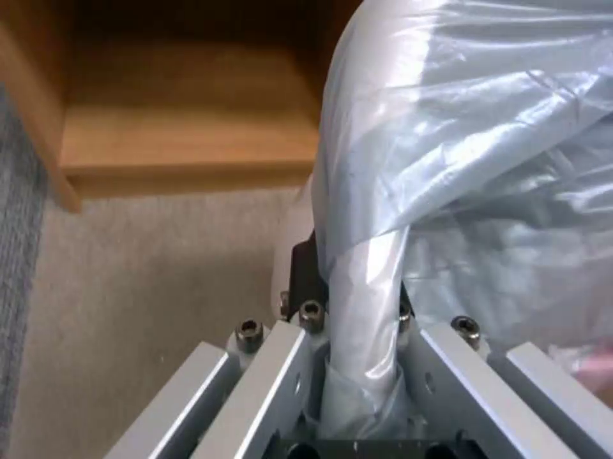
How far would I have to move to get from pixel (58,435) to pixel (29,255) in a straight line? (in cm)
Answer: 17.0 cm
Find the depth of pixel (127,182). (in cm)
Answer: 41.8 cm
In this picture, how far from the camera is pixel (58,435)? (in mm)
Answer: 320 mm
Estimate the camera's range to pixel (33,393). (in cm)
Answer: 33.1 cm
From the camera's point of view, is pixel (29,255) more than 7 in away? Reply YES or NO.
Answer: YES
